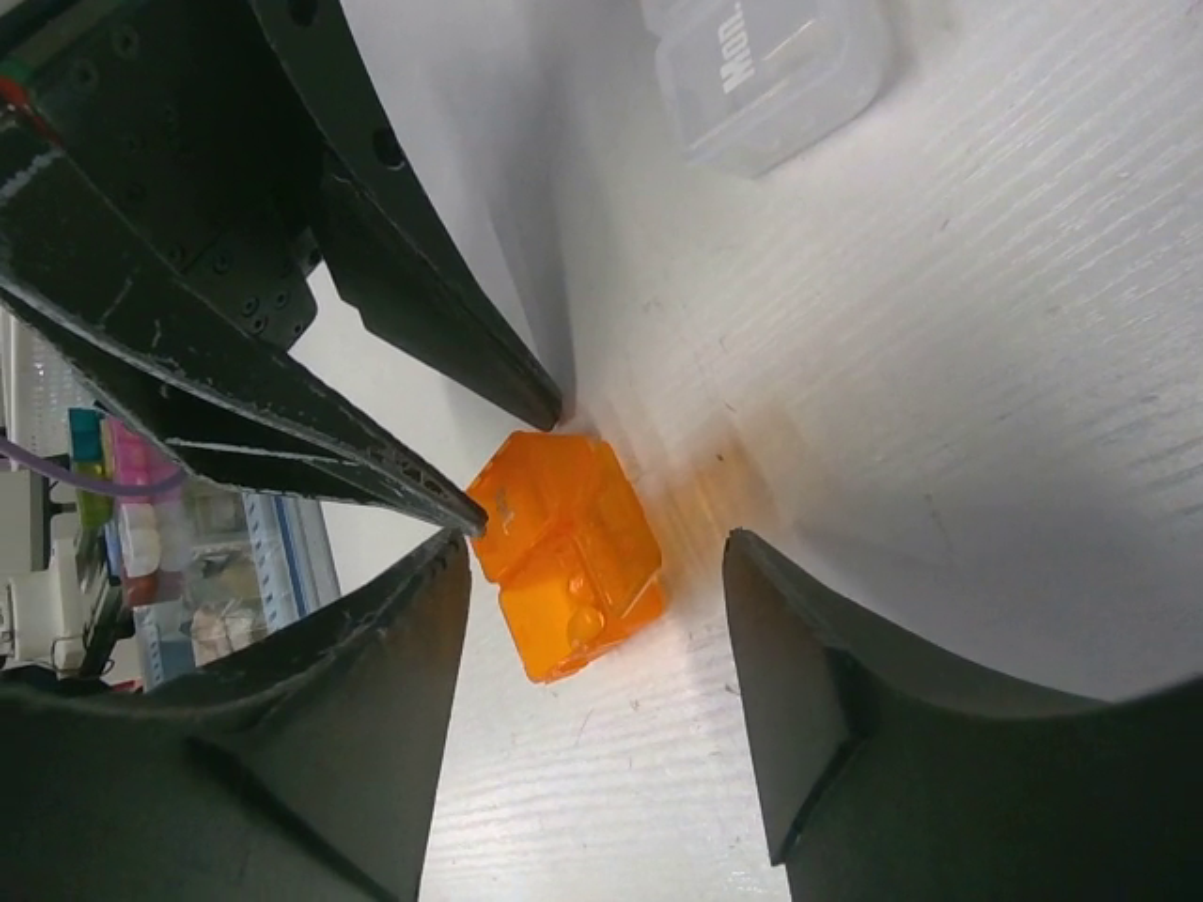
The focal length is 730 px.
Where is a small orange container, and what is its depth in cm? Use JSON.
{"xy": [570, 549], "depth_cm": 17.7}
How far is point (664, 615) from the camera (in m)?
0.184
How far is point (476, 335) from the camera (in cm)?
18.6
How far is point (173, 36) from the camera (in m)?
0.136
